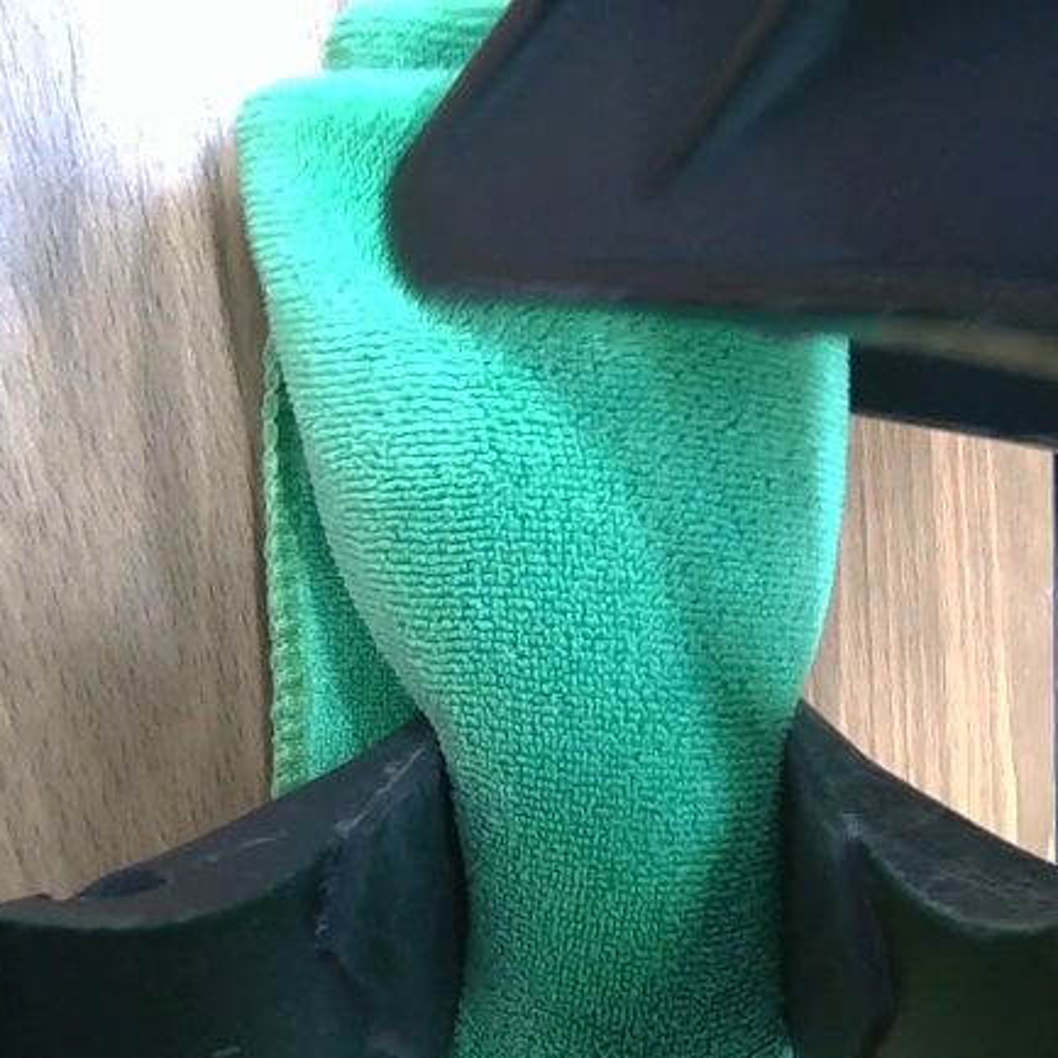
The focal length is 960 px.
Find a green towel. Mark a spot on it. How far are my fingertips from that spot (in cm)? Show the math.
Where the fingertips would meet: pixel (616, 704), depth ≈ 14.9 cm
Green towel: pixel (553, 519), depth ≈ 10.0 cm
Ahead = object depth - fingertip depth = 10.0 - 14.9 = -4.9 cm
Right of the fingertips ≈ -0.5 cm
Down from the fingertips ≈ -2.5 cm
Straight-line distance = sqrt(ahead^2 + right^2 + down^2) = sqrt((-4.9)^2 + (-0.5)^2 + (-2.5)^2) = 5.5 cm
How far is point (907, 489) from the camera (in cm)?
23.4
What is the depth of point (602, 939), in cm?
10.6
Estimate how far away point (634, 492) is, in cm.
10.2
